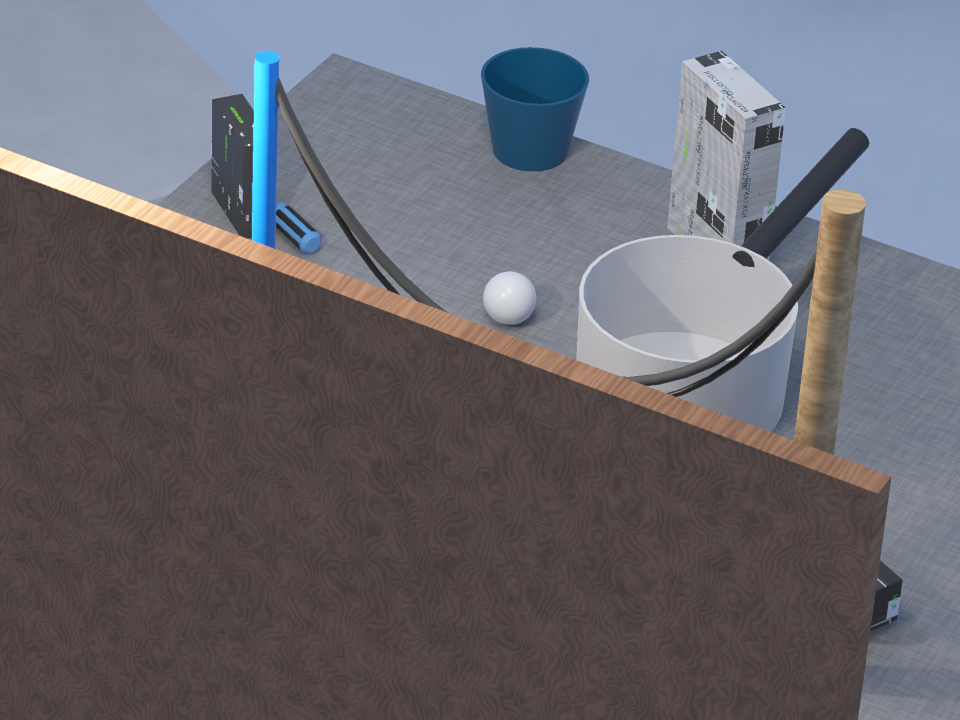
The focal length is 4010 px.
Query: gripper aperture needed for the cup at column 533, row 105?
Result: 0.08 metres
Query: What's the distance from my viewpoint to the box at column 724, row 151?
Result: 3.23 metres
